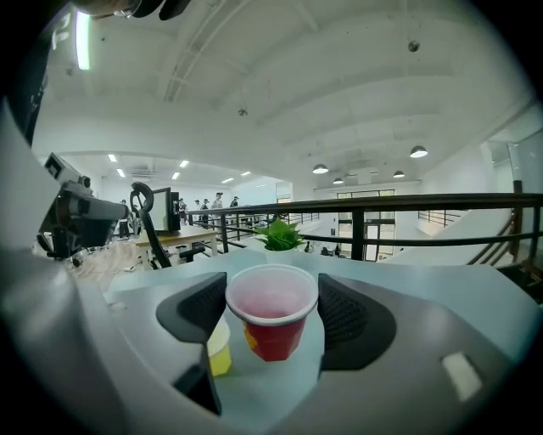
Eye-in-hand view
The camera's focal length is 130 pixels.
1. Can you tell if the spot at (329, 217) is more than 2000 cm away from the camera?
No.
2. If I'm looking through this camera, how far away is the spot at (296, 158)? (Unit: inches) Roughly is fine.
220 in.
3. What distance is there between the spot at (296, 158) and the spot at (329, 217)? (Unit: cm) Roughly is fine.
380 cm.
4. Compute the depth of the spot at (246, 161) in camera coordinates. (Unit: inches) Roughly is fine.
153 in.
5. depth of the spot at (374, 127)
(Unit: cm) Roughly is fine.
313 cm.
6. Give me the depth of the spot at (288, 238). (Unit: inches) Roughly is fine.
16 in.
